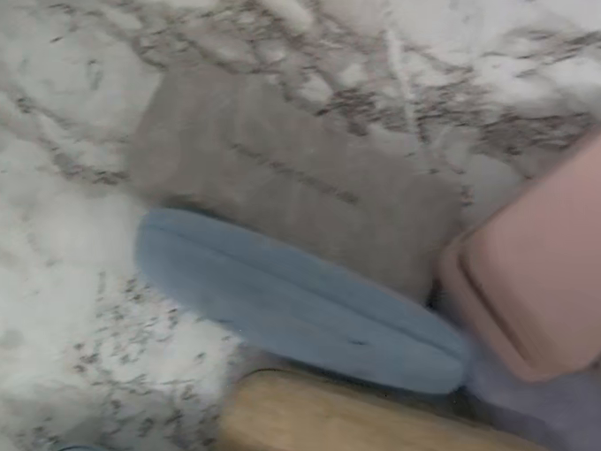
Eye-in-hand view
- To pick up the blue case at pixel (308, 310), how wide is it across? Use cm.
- 4.8 cm
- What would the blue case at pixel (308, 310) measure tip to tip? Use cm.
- 15.1 cm
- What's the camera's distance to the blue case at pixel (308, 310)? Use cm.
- 24.8 cm
